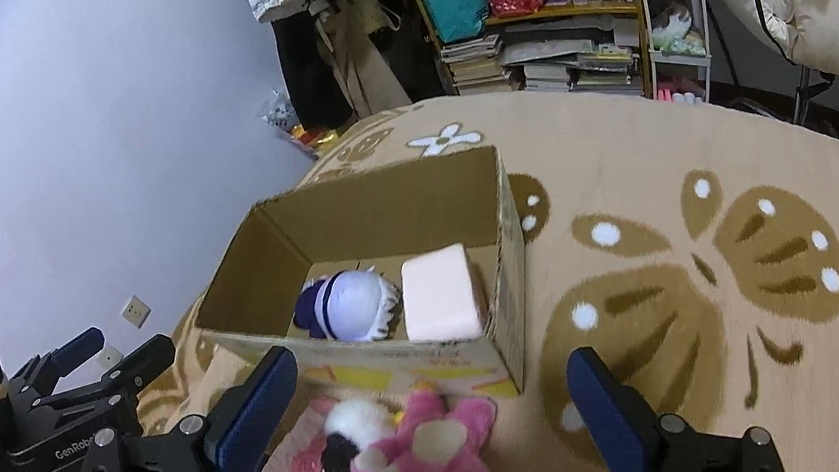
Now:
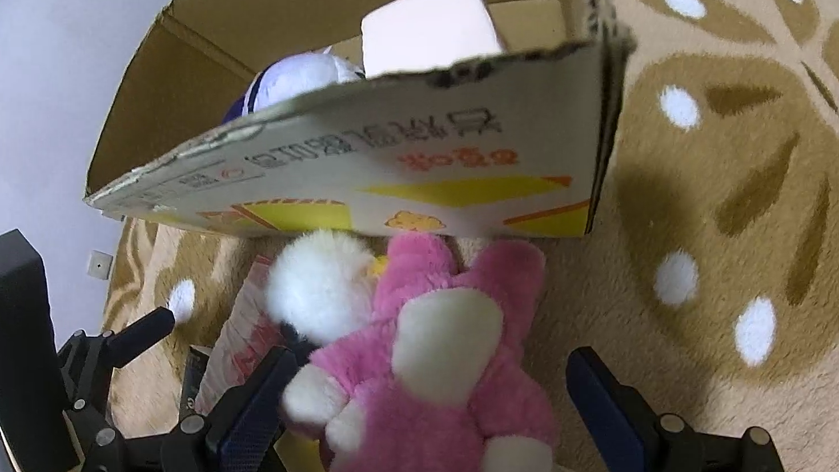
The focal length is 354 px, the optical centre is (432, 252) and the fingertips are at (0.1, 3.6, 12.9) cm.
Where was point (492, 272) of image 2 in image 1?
[463, 413]
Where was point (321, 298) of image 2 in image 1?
[365, 426]
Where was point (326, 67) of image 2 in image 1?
[374, 286]
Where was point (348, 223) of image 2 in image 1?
[387, 383]
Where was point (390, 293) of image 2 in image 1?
[410, 420]
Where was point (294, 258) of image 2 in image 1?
[348, 406]
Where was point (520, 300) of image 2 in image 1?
[476, 426]
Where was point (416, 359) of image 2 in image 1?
[423, 447]
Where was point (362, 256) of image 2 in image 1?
[389, 414]
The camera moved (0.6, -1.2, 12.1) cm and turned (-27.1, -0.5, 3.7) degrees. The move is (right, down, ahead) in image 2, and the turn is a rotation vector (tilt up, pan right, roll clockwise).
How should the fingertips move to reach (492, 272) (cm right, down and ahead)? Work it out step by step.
In image 1: (463, 413)
Lens distortion: too large to triangulate
Depth ≈ 12.0 cm
Right of the camera = (x − centre x) × depth ÷ focal length = (492 − 432) × 12.0 ÷ 354 = 2.0 cm
Down from the camera = (y − centre y) × depth ÷ focal length = (272 − 252) × 12.0 ÷ 354 = 0.7 cm
Offset = (right, down, depth) − fingertips = (2.0, 0.7, 12.0) − (0.1, 3.6, 12.9) = (1.9, -2.9, -0.9) cm
Is that point where the fingertips would close? no
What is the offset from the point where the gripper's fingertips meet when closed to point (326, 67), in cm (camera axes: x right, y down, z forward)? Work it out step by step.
In image 1: (374, 286)
Lens distortion: too large to triangulate
Depth ≈ 15.6 cm
Right of the camera ≈ -5.4 cm
Down from the camera ≈ -9.3 cm
Offset = (right, down, depth) − fingertips = (-5.4, -9.3, 15.6) − (0.1, 3.6, 12.9) = (-5.5, -12.9, 2.7) cm
Is that point where the fingertips would close? no
